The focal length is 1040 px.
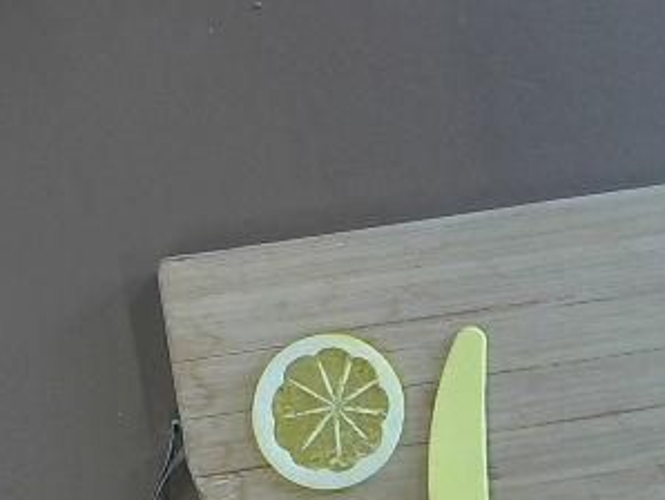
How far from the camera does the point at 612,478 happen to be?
0.412 m

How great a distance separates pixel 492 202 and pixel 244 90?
10.9 cm

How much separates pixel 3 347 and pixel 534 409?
207 mm

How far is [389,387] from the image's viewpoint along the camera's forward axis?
1.305 ft

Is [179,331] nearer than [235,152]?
Yes

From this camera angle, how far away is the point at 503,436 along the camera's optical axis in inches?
15.98

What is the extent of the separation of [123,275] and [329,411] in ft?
0.315

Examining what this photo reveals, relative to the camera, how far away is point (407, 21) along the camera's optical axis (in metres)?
0.440

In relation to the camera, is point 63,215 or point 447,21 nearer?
point 63,215

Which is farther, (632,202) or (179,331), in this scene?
(632,202)

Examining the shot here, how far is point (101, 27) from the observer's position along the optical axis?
16.38 inches

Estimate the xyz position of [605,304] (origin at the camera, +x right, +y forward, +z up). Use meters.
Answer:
(0.105, 0.421, -0.022)

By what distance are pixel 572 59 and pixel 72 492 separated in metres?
0.267

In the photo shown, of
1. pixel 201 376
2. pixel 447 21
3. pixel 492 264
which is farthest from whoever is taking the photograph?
pixel 447 21

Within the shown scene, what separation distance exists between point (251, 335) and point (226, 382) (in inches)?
0.80

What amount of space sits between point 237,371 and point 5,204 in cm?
11.3

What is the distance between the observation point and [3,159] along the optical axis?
1.315 ft

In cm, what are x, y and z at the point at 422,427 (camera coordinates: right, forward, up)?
(3.4, 40.1, -6.8)

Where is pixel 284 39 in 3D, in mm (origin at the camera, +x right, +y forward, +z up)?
(-20, 429, 85)

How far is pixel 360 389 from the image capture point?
39.5 cm

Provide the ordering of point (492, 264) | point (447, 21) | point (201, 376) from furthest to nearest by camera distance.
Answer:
point (447, 21) > point (492, 264) > point (201, 376)

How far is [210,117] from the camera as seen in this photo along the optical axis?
41.9 centimetres

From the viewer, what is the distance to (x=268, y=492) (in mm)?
386
